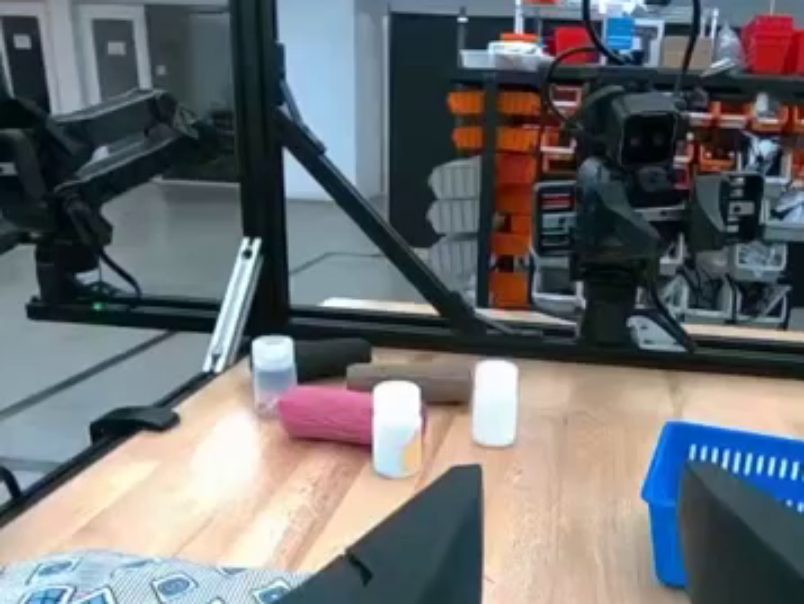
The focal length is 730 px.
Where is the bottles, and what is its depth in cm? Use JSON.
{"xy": [392, 427], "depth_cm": 49.4}
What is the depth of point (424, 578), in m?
0.07
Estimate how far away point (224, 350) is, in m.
0.71
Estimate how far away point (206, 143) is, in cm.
82.5
